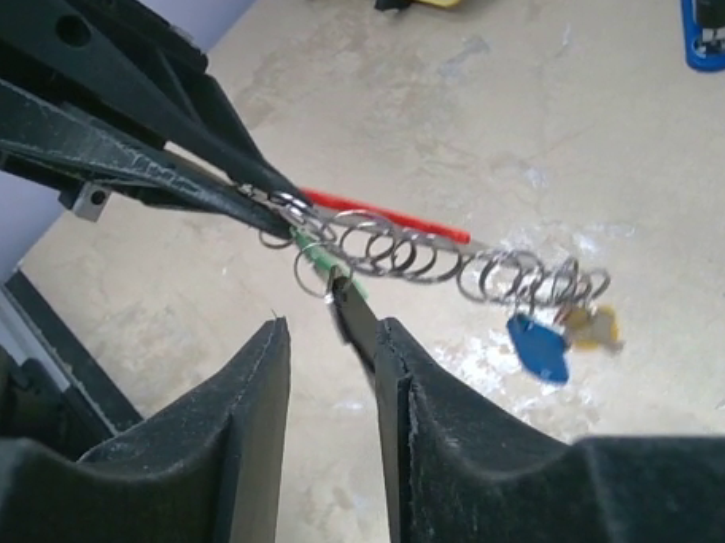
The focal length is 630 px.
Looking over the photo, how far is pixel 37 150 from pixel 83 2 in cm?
4.9

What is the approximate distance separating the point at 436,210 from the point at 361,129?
0.14 metres

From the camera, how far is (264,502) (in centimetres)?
10.7

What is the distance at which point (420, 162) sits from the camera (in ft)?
1.80

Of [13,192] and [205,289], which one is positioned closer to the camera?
[205,289]

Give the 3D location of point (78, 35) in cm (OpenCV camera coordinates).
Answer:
(-7.9, -6.6, 16.8)

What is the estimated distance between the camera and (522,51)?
56.7 cm

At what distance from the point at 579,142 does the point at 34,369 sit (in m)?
0.55

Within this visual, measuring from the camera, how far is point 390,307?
0.49 m

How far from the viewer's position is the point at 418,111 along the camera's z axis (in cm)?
58.0

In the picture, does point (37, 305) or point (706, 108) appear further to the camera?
point (37, 305)

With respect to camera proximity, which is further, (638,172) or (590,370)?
(638,172)

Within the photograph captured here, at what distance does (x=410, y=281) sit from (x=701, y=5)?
0.928 ft

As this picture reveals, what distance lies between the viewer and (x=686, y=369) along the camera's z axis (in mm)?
382

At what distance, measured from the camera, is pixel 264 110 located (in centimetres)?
67.6

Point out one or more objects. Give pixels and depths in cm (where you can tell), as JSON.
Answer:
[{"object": "black key", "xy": [350, 313]}, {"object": "yellow key", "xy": [589, 329], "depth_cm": 41.6}, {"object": "blue key", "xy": [538, 346]}, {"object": "red fob", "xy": [387, 213]}]

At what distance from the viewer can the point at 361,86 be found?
632 mm

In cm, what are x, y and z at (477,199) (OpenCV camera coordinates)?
(9.2, -5.8, 50.5)
